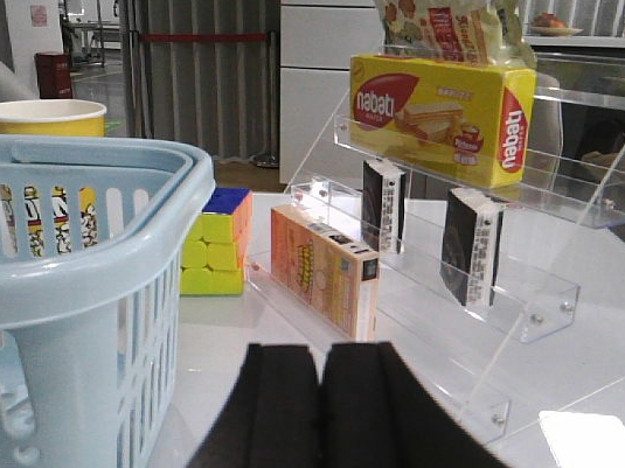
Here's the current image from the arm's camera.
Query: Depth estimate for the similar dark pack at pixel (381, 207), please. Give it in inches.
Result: Roughly 19.3 in.
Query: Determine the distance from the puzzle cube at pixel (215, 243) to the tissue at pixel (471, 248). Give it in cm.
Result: Roughly 25.8 cm.
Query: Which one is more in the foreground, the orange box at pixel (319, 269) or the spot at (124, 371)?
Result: The spot at (124, 371).
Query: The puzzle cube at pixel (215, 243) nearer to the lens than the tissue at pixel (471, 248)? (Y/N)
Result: N.
